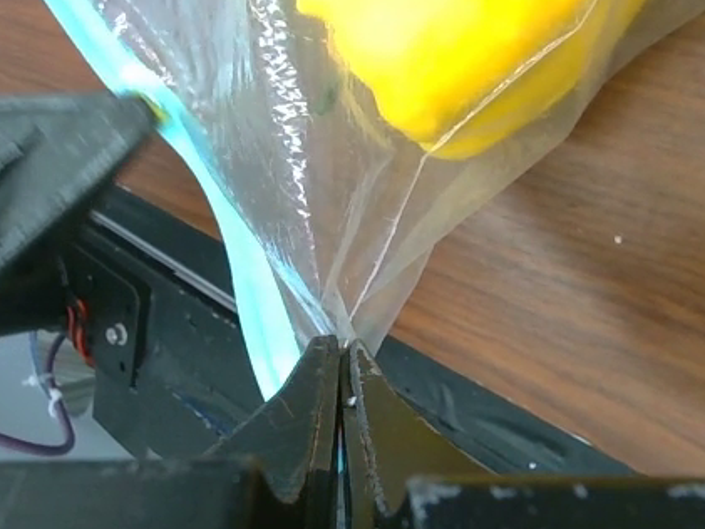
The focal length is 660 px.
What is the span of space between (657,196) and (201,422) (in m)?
0.267

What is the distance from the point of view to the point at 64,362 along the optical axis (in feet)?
1.546

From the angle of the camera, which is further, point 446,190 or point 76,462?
point 446,190

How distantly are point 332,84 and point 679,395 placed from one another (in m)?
0.142

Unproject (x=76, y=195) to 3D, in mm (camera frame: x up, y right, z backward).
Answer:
(22, -87, -207)

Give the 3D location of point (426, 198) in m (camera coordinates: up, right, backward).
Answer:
(0.017, 0.019, -0.172)

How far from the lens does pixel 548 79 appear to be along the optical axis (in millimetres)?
170

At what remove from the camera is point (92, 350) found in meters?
0.432

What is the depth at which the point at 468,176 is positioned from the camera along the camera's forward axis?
0.182 m

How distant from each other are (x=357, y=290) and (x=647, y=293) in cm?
10.6

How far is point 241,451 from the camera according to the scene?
0.083 metres

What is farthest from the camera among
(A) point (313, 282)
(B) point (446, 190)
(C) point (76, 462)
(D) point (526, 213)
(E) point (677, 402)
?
(D) point (526, 213)

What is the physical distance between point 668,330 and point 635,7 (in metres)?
0.096

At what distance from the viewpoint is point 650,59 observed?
19.7 cm

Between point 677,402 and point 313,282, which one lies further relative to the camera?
point 677,402

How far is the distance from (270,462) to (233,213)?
110mm

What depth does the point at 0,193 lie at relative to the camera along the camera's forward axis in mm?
207

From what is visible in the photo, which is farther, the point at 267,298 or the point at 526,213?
the point at 526,213

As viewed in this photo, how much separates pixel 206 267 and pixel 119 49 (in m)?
0.160

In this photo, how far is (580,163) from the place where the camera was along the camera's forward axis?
0.216 meters

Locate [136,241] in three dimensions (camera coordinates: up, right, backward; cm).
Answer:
(1.4, -13.2, -40.0)

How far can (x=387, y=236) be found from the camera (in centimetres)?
16.3

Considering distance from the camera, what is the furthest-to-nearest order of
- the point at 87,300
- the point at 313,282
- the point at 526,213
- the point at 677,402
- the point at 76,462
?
the point at 87,300 → the point at 526,213 → the point at 677,402 → the point at 313,282 → the point at 76,462
